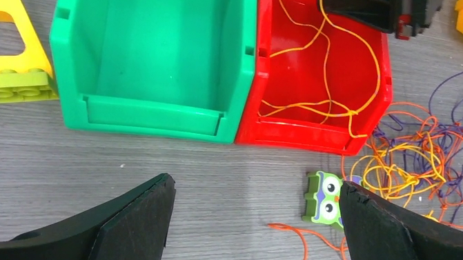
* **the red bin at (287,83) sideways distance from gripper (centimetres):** right by 2.9
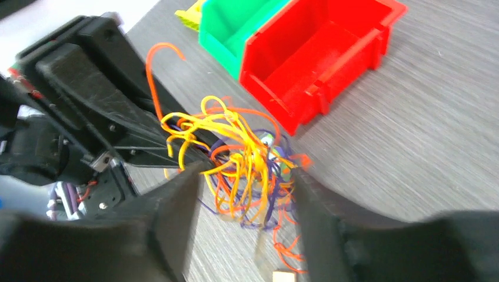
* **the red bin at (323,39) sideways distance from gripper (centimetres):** right by 10.9
